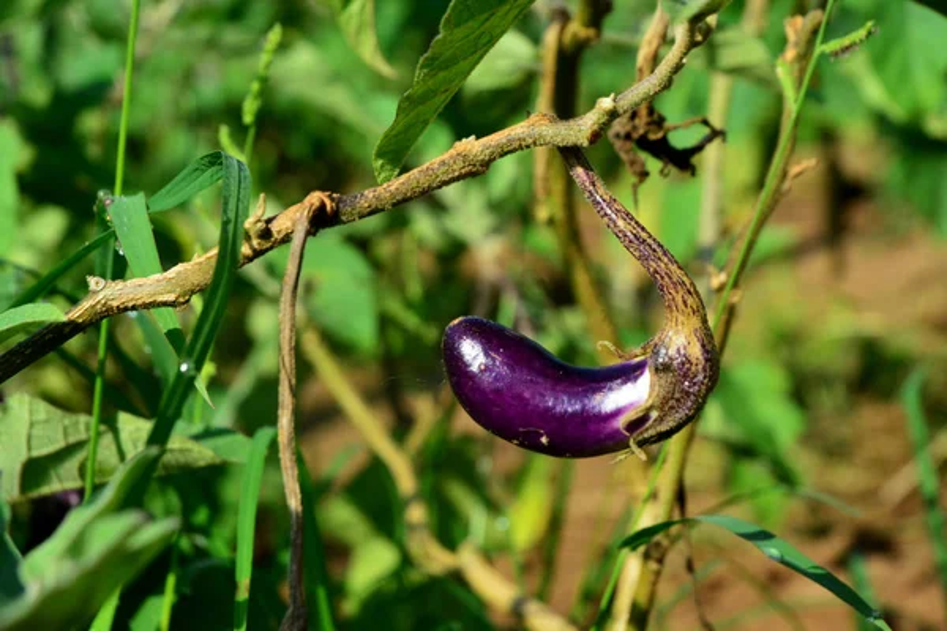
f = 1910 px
Operator: Report the depth value at the thin green grass @ (212, 298).
Robot: 619 millimetres
Operator: Distance of the purple eggplant @ (578, 392) from the lens?
Robot: 635 millimetres
